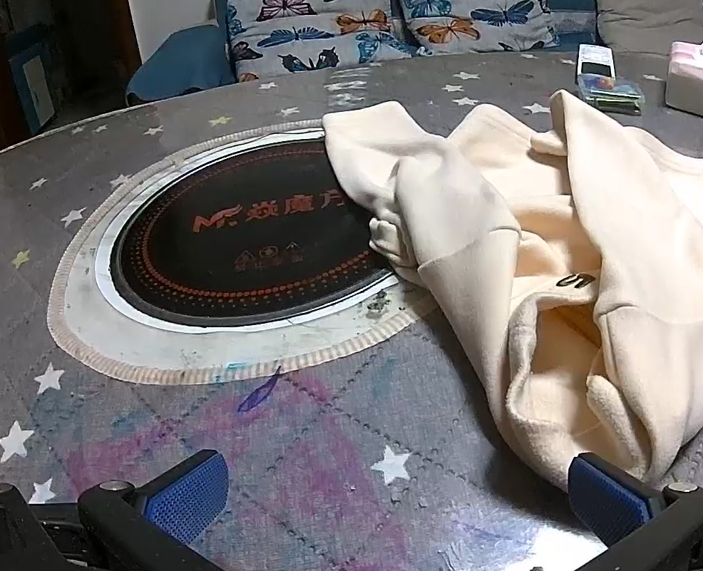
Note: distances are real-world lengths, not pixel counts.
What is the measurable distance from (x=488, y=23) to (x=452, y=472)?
2024 millimetres

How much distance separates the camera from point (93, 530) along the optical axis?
81mm

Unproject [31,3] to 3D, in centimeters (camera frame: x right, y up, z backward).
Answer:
(-246.9, 217.1, -304.2)

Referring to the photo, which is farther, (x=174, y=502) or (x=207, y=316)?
(x=207, y=316)

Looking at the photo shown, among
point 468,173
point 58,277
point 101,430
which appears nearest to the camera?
point 101,430

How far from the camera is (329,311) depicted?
279 mm

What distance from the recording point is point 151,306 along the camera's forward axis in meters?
0.30

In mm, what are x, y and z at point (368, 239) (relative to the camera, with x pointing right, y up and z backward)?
(11, 28, -329)

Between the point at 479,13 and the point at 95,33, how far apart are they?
2.86 metres

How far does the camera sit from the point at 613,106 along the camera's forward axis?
45.6 cm

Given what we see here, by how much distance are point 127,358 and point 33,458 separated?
0.08 meters

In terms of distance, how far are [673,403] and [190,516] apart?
0.15 m

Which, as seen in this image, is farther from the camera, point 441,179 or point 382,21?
point 382,21

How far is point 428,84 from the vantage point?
0.55m

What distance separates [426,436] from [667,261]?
149mm

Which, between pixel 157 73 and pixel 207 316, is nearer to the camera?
pixel 207 316

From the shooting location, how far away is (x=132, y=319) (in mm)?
293

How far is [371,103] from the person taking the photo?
51.5 centimetres

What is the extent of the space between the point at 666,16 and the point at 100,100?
3342 millimetres

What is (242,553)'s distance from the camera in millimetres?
174

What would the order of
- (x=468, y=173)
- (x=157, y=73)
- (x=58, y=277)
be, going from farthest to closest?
(x=157, y=73)
(x=58, y=277)
(x=468, y=173)

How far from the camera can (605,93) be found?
451 millimetres

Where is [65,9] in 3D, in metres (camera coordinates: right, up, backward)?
(-2.168, 2.080, -3.118)
